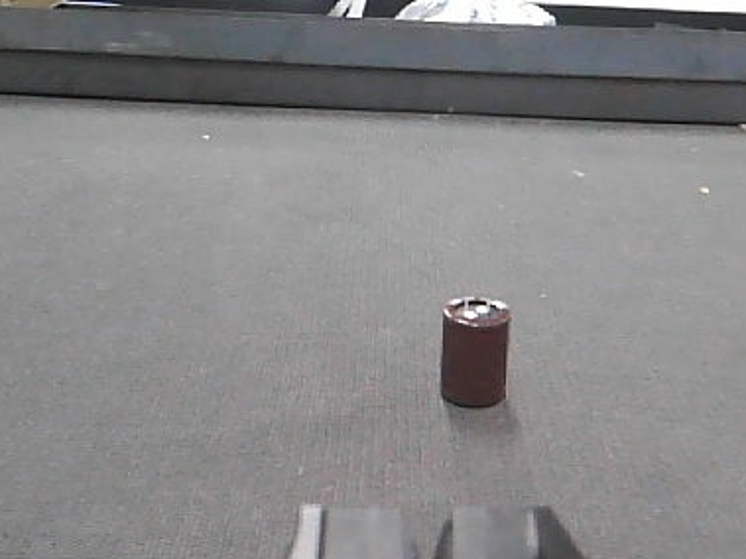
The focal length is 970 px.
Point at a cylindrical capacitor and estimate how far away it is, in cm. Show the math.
Position in the image: (477, 321)
Edges: (472, 406), (478, 298)
Span in pixels = sqrt((478 - 472)^2 + (406 - 298)^2) = 108 px
Real span ≈ 4.8 cm
Depth = focal length * real span / span in pixels = 970 * 4.8 / 108 = 43.1 cm
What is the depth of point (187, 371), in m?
0.443
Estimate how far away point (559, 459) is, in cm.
39.4
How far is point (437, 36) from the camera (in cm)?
87.5
